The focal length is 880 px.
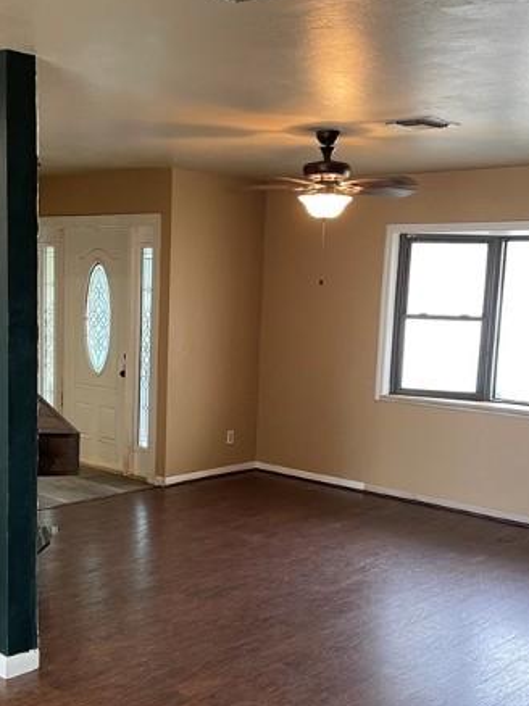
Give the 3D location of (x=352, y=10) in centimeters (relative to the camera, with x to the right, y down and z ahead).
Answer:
(27, -105, 285)

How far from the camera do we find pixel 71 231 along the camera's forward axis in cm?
774

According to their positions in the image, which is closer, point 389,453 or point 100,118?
point 100,118

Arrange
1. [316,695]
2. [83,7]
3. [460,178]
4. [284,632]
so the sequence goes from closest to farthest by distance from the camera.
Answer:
[83,7]
[316,695]
[284,632]
[460,178]

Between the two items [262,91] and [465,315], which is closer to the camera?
[262,91]

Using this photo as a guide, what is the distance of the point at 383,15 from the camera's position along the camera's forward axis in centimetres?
291

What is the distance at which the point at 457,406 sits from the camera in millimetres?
6622

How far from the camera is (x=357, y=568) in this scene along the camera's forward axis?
518 cm

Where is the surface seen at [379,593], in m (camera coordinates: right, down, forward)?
(0.63, 1.32, 4.75)

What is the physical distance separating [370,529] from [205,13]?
13.2ft

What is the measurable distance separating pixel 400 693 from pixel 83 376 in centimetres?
488

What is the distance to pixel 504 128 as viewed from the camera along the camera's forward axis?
4.83 meters

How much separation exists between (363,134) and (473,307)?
6.97ft

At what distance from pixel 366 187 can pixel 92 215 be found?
11.0 feet

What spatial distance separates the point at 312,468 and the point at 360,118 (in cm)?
359

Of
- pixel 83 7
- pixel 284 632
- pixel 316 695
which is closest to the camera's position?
pixel 83 7

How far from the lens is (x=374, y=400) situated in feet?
23.1

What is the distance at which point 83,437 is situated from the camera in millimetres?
7744

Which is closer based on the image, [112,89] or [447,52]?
[447,52]

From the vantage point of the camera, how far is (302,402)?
295 inches

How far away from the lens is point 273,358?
770 centimetres

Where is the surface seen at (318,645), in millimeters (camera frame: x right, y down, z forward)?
(251, 1354, 3999)

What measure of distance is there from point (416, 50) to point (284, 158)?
2946 mm
